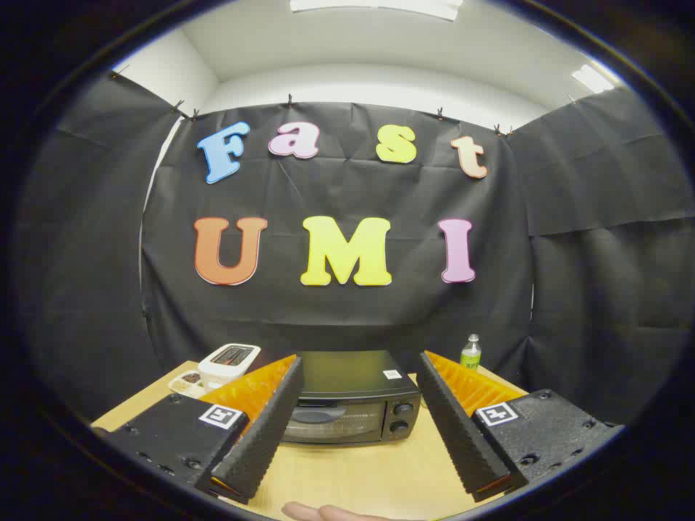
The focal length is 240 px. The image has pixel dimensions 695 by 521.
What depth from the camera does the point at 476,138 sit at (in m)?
1.121

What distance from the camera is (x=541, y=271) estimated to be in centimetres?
88.4

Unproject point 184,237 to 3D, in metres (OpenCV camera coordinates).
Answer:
(-0.721, -0.123, 0.861)

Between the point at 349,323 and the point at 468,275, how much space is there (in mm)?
555

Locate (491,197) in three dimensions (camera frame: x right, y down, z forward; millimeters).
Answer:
(728, -379, 1015)

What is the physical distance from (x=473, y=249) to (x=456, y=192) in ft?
1.107

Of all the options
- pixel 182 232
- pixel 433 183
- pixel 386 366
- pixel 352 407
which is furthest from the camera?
pixel 433 183

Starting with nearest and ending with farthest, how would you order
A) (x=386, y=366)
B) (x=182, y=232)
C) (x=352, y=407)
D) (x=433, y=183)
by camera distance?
(x=352, y=407) < (x=386, y=366) < (x=182, y=232) < (x=433, y=183)

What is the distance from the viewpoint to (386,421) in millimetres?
326

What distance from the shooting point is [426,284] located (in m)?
0.922

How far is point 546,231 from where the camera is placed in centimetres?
87.2

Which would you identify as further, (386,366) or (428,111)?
(428,111)

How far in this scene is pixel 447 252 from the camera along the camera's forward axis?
0.949 metres

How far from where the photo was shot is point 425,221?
0.998 meters

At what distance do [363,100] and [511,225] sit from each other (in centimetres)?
120.0

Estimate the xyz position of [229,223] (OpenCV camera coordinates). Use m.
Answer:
(-0.502, -0.182, 0.914)

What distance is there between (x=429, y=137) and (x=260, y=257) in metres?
1.139

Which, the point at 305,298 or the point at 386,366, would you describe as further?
the point at 305,298

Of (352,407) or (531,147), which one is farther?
(531,147)

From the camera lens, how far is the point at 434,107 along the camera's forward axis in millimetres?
1187

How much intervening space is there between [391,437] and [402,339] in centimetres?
57.8

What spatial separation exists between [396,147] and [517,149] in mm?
829

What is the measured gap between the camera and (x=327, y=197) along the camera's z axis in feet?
3.253
